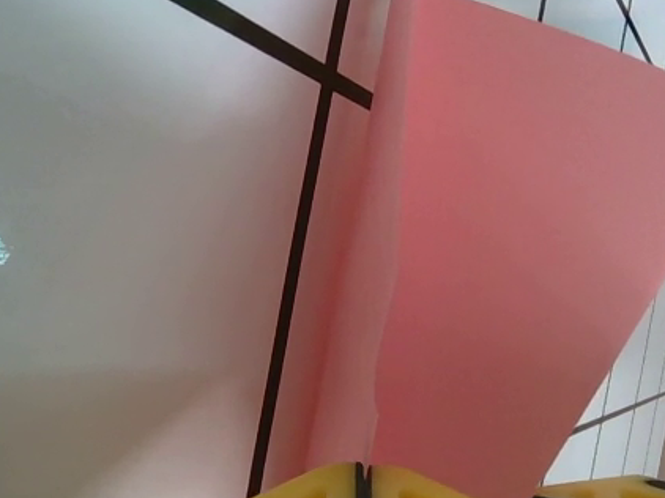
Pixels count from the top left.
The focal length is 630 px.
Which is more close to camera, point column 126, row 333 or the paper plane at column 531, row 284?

Point column 126, row 333.

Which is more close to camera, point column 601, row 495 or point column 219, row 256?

Point column 219, row 256.

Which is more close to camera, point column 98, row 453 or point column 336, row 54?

Point column 98, row 453.

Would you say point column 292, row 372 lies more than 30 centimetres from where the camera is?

Nope.

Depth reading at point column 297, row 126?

About 12.1 centimetres.

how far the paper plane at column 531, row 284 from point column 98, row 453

About 8.2 centimetres.

